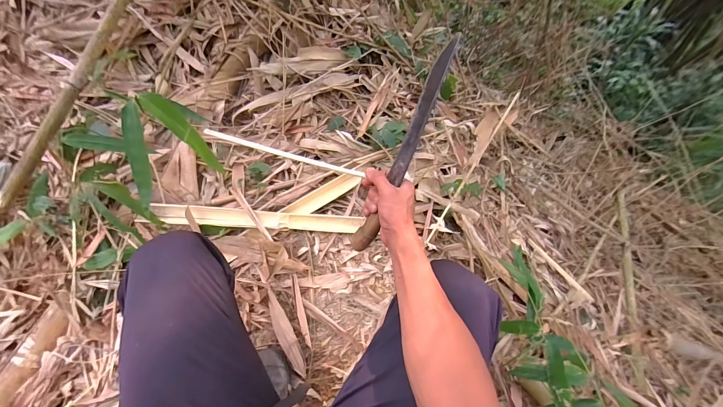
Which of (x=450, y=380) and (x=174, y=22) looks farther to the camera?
(x=174, y=22)

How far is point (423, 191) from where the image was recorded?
2.905 ft

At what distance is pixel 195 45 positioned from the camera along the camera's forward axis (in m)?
1.129

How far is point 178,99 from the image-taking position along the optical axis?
107.0 centimetres

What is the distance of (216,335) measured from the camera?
0.460 m

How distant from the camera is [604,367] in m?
0.912

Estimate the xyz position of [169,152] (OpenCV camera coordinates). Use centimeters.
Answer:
(-54.5, -14.3, 89.3)

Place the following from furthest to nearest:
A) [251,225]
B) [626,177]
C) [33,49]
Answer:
[626,177]
[33,49]
[251,225]

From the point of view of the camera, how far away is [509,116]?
1.190 m

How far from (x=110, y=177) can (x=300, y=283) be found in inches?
22.73

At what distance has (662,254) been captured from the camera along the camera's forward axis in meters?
1.994

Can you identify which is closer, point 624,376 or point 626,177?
point 624,376

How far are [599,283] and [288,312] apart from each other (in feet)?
4.837

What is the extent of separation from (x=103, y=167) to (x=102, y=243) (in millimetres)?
196

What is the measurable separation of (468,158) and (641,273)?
1.769 m

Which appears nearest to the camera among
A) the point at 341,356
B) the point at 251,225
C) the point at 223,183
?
the point at 341,356

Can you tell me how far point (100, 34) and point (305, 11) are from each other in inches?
23.69

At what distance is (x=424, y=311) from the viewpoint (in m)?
0.397

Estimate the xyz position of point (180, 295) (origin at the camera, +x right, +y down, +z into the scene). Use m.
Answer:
(-0.258, 0.132, 0.450)

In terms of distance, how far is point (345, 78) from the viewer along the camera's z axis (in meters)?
1.071

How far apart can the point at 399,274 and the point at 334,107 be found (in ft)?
2.516

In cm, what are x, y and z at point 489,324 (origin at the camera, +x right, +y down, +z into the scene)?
(19.4, 18.3, 47.6)
